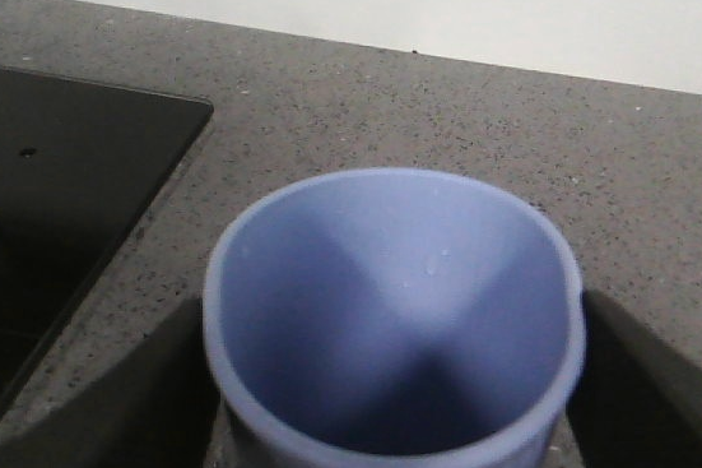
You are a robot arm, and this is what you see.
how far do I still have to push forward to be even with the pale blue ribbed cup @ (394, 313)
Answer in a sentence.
Along the gripper's pointing direction, the pale blue ribbed cup @ (394, 313) lies ahead of the fingertips by 0.038 m.
